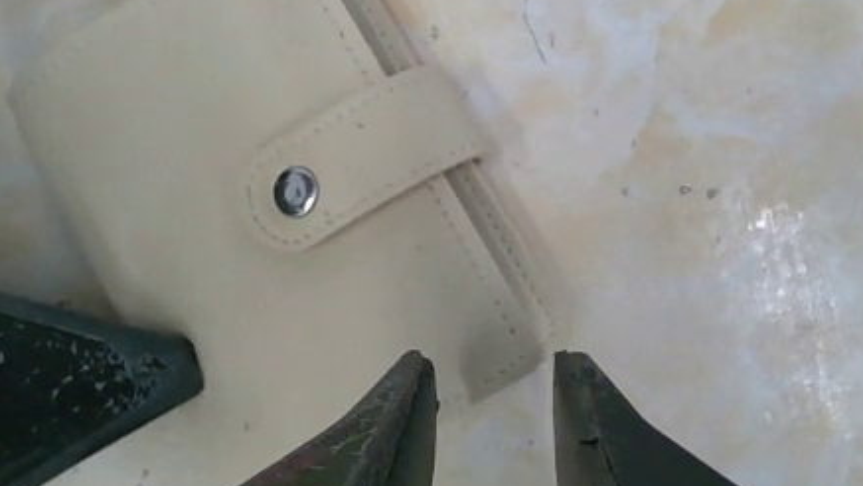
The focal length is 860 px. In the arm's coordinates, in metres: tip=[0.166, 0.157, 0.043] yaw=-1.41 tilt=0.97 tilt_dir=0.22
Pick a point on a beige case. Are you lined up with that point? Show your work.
Beige case: at (243, 78)
Where the gripper would land if lowered vertically: (506, 364)
Gap right in the image ≈ -0.054 m
Gap up in the image ≈ 0.057 m
Image right, in the arm's axes = (cos(yaw), sin(yaw)) = (cos(-1.41), sin(-1.41)) = (0.160, -0.987)
Image up, in the arm's axes = (-sin(yaw), cos(yaw)) = (0.987, 0.160)
Move = gap right * image right + gap up * image up = -0.054 * (0.160, -0.987) + 0.057 * (0.987, 0.160) = (0.048, 0.062) m
Target = tip + move = (0.166, 0.157) + (0.048, 0.062) = (0.214, 0.219) m
Length of the move = sqrt(0.048^2 + 0.062^2) = 0.078 m
Lined up (within 0.02 m)? 0.078 >= 0.02, so no
